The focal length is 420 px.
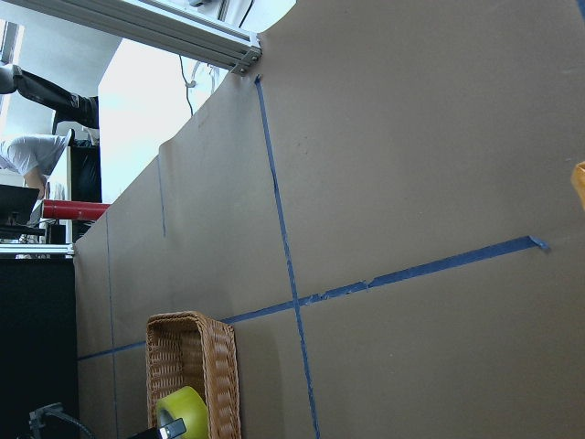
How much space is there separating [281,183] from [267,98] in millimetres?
137

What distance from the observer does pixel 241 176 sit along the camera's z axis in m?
0.678

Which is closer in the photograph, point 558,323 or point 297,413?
point 558,323

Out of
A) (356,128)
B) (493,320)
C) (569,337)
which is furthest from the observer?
(356,128)

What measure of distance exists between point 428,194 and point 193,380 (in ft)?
1.849

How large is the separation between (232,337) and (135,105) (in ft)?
3.427

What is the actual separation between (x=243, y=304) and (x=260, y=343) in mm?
69

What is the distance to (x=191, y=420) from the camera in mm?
622

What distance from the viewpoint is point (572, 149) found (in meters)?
0.318

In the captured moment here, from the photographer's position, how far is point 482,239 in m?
0.369

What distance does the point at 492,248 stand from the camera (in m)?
0.363

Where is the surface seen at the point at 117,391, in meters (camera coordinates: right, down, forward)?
(-0.459, 0.453, 1.100)

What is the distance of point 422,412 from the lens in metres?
0.407

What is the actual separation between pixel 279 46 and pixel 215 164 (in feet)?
0.773

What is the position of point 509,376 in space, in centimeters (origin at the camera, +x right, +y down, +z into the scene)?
(17.7, 13.0, 34.7)

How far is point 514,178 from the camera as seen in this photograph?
0.351m

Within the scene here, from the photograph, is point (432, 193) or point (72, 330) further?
point (72, 330)

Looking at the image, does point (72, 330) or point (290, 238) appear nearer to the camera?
point (290, 238)

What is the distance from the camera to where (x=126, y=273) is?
42.64 inches

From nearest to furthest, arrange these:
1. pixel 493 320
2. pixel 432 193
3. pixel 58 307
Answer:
1. pixel 493 320
2. pixel 432 193
3. pixel 58 307

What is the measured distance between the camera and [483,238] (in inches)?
14.48

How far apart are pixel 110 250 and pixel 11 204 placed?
1317 mm

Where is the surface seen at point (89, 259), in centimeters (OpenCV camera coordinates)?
(-66.3, 13.3, 137.0)
